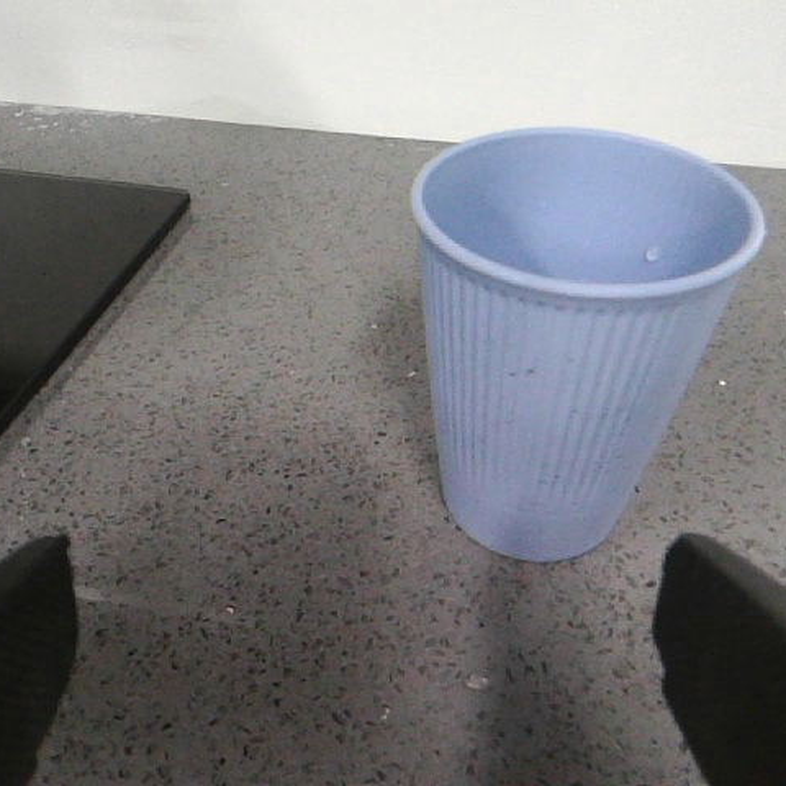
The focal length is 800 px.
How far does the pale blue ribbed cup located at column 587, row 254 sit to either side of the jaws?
60 millimeters to the right
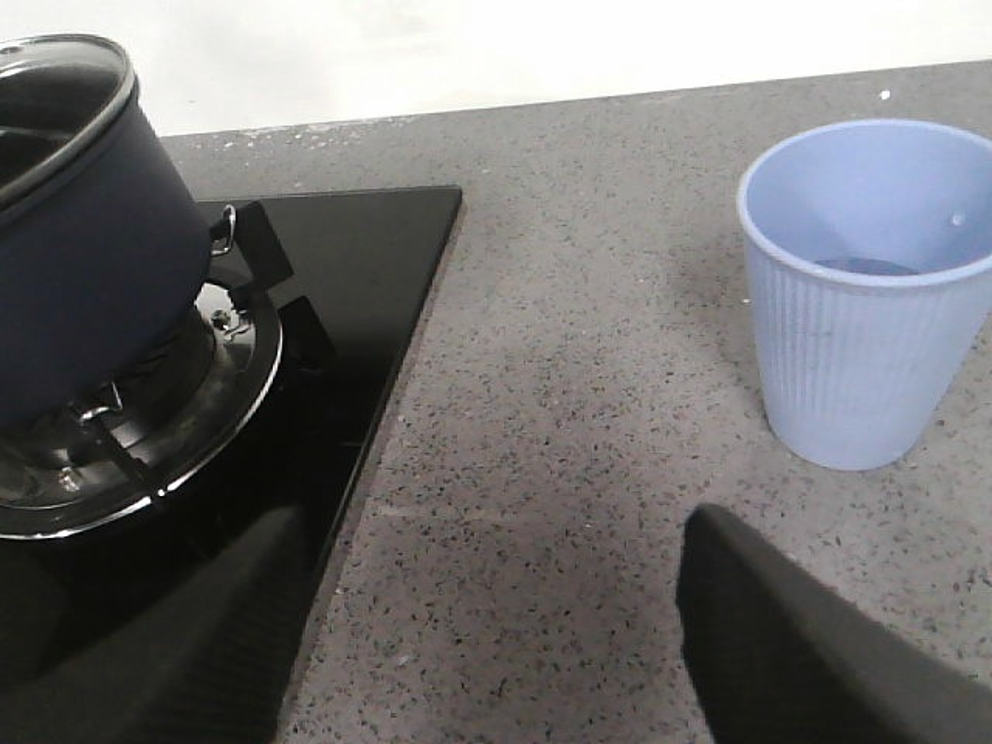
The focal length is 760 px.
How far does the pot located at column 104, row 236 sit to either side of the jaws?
147 millimeters to the left
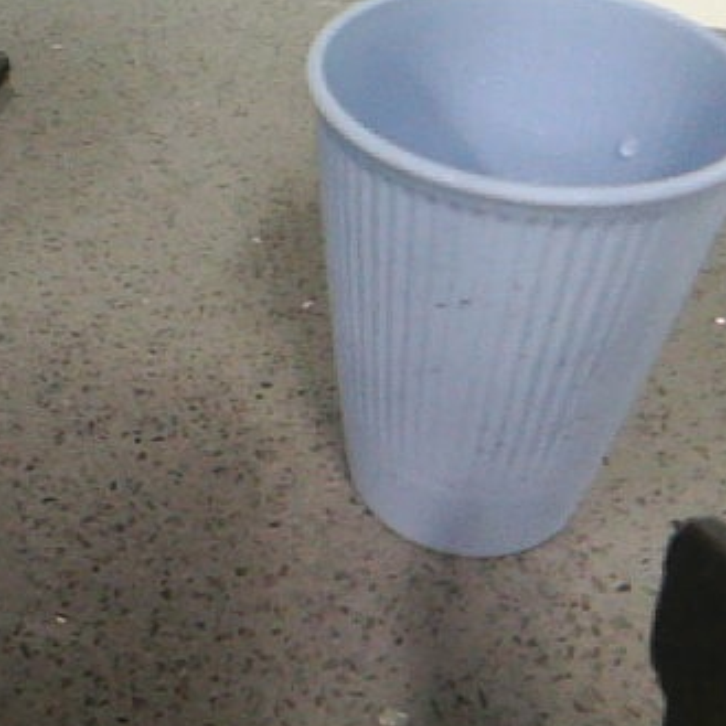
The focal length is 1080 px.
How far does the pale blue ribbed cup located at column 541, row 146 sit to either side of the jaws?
56 millimeters to the right
